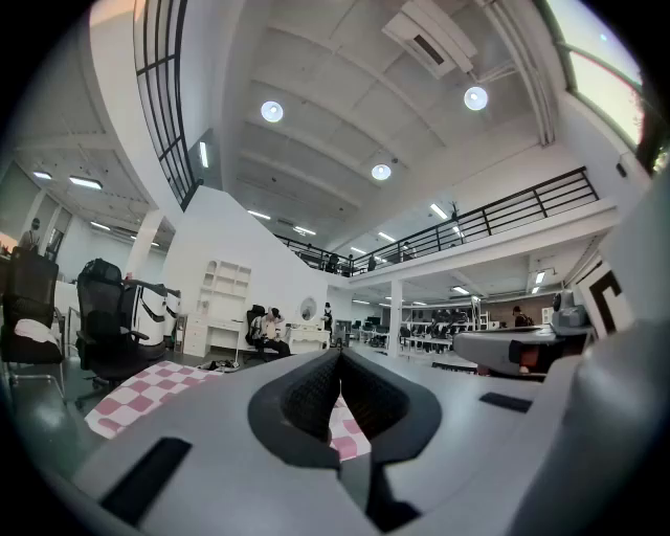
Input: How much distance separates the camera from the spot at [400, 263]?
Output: 4.25m
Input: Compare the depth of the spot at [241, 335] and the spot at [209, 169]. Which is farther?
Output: the spot at [209, 169]
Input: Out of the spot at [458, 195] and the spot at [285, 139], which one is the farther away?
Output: the spot at [285, 139]
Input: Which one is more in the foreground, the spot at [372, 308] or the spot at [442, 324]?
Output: the spot at [442, 324]
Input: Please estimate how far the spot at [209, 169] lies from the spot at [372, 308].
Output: 9.56m
